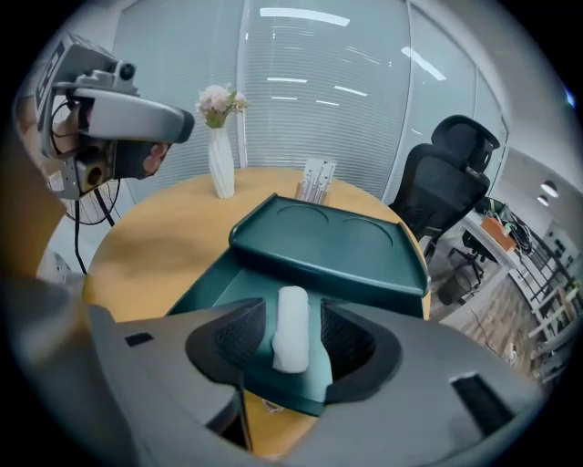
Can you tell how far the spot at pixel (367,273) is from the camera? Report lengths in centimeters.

It's roughly 13.9 cm from the lens.

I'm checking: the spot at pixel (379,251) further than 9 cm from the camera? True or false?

true

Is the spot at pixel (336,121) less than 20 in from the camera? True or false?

false

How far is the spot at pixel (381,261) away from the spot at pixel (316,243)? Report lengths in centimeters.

About 8.6 cm, straight-line.

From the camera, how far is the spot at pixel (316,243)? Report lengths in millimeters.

It's about 173 mm away.

